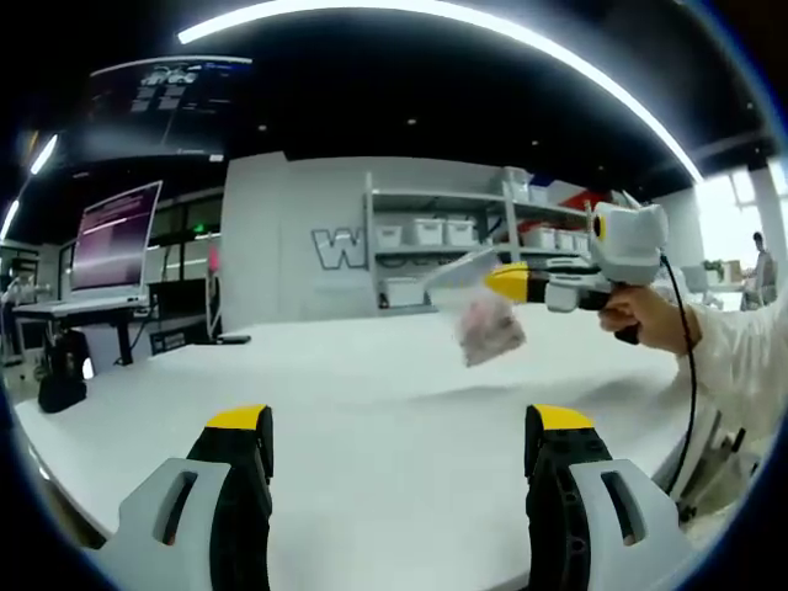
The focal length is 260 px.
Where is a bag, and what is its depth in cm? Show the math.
Pixel: (488, 329)
Edges: (457, 261), (498, 356)
Size in pixels = √((498 - 457)² + (356 - 261)²) = 103 px
Actual size ≈ 11.6 cm
Depth = focal length · actual size / size in pixels = 260 · 11.6 / 103 = 29.3 cm
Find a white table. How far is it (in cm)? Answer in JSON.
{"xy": [369, 371], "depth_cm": 38.1}
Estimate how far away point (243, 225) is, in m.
2.49
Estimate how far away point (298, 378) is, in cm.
34.6
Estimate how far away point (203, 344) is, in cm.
58.4
